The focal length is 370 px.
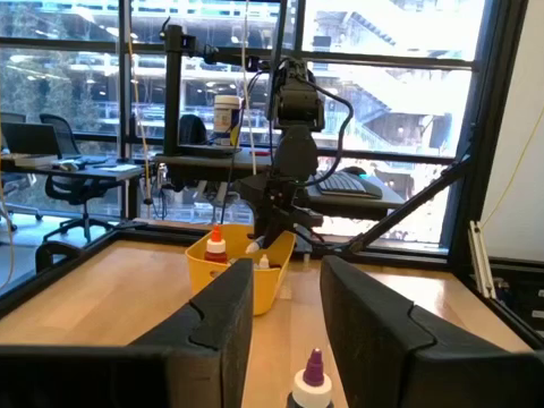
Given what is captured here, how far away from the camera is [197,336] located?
0.197 feet

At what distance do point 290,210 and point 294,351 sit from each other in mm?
232

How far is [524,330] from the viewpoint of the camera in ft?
1.798

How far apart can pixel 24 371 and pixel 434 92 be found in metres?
3.335

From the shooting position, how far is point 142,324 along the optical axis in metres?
0.469

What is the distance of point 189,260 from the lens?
51.3 centimetres

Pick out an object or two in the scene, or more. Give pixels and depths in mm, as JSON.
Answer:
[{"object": "purple-capped bottle", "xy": [312, 383], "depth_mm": 249}]

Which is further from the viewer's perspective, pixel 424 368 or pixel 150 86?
pixel 150 86

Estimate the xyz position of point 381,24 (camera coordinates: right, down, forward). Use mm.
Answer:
(830, -1374, 2869)

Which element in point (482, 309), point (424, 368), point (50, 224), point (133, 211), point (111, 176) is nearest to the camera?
point (424, 368)

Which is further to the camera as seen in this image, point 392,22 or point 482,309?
point 392,22

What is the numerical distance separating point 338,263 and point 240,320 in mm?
34

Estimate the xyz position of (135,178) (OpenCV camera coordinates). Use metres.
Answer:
(-0.805, -0.150, 2.106)

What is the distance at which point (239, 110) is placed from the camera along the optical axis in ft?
4.823

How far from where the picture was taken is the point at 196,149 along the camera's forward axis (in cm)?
116.7

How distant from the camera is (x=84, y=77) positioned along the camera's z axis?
3.077 meters

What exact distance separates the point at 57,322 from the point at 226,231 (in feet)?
1.058

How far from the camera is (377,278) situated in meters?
0.700
